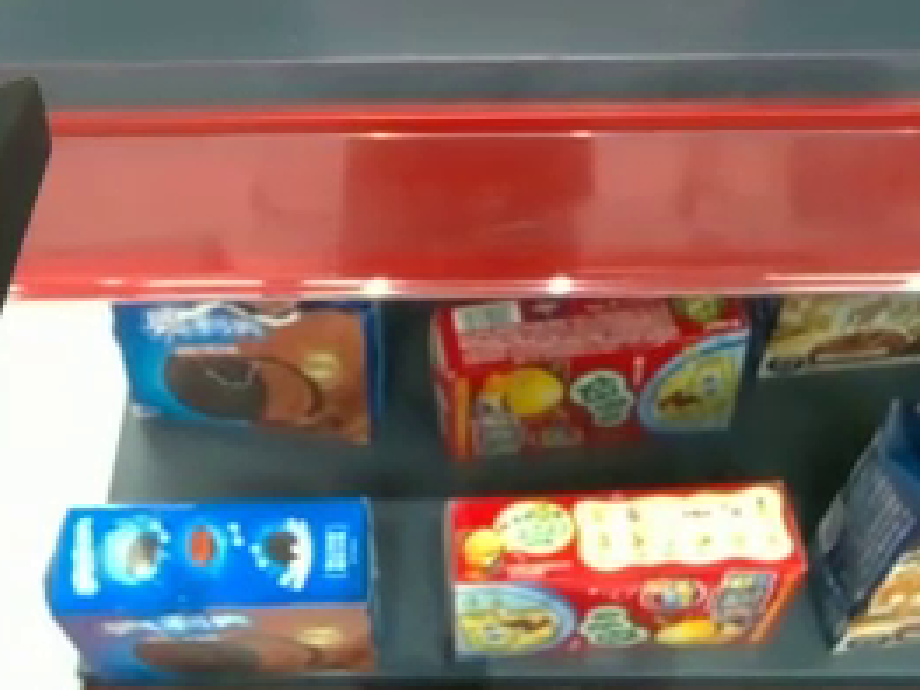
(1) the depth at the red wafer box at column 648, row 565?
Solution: 49cm
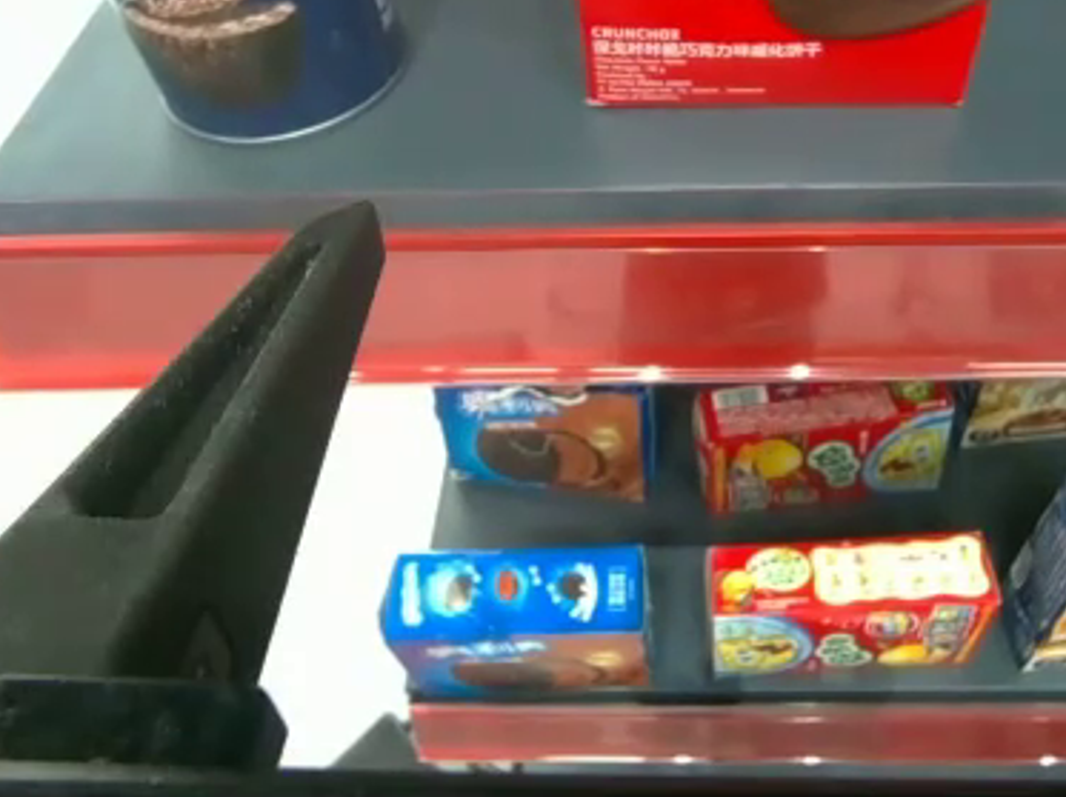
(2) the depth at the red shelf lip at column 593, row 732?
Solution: 52cm
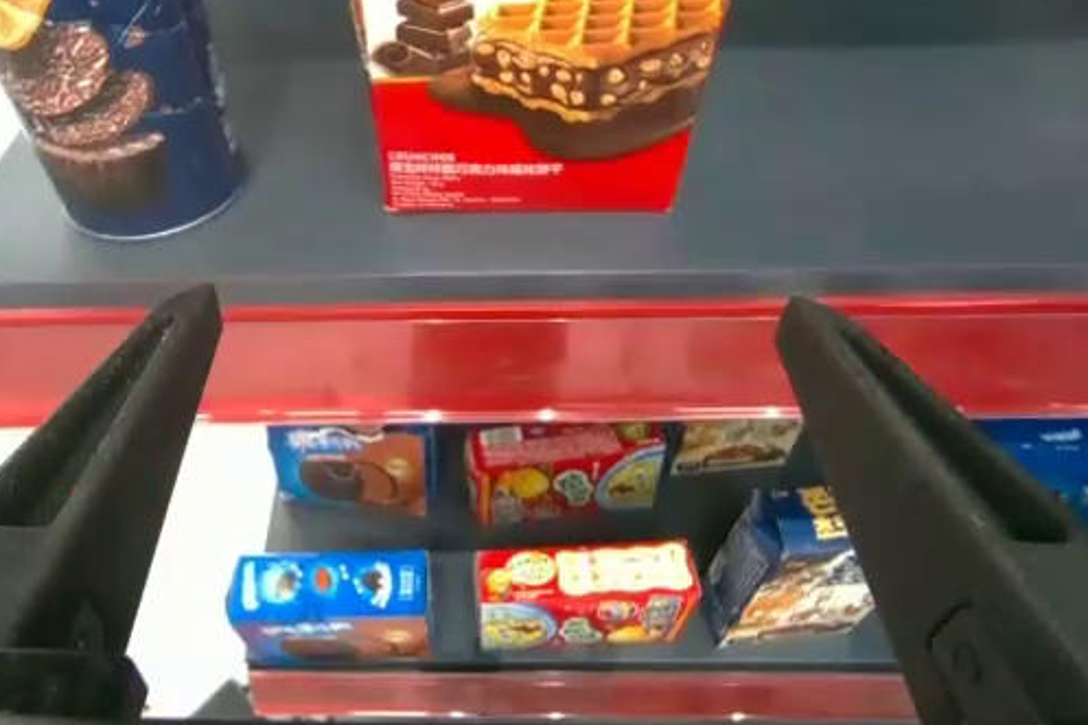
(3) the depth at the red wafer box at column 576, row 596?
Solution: 49cm
